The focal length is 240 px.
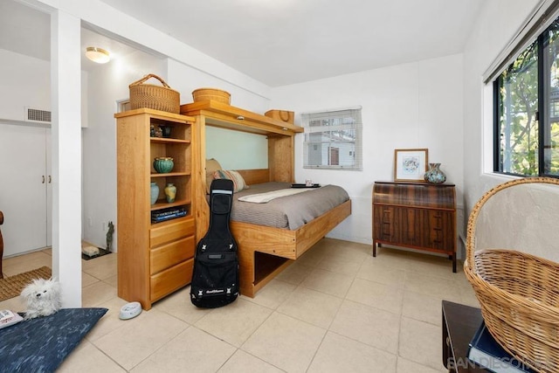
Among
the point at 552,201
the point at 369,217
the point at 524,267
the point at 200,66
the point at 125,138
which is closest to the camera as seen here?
the point at 524,267

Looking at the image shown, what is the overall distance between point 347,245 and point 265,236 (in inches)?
77.9

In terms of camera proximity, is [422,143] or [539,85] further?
[422,143]

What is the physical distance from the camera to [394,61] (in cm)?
325

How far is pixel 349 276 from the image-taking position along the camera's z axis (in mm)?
2596

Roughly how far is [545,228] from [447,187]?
1873mm

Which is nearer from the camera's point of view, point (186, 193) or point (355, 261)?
point (186, 193)

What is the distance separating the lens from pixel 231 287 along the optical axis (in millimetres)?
1993

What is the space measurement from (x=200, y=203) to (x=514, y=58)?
8.87ft

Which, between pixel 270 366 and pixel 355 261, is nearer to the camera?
pixel 270 366

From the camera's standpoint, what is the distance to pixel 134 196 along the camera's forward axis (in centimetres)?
201

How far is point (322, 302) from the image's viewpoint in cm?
210

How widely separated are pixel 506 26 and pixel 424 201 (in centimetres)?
172

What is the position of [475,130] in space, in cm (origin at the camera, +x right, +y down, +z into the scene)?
(197, -56, 243)

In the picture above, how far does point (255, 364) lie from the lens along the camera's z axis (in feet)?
4.70

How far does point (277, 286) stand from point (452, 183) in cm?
256

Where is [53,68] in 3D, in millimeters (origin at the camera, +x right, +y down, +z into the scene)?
(-1662, -868, 1782)

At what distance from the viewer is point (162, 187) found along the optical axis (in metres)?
2.50

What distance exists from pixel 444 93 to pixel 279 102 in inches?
97.2

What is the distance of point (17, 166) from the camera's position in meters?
3.21

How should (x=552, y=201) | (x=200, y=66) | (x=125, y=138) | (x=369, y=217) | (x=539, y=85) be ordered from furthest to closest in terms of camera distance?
1. (x=369, y=217)
2. (x=200, y=66)
3. (x=125, y=138)
4. (x=539, y=85)
5. (x=552, y=201)

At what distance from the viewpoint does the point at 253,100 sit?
403cm

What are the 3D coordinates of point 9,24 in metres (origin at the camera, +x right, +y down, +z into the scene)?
(-2.72, -1.64, 2.44)
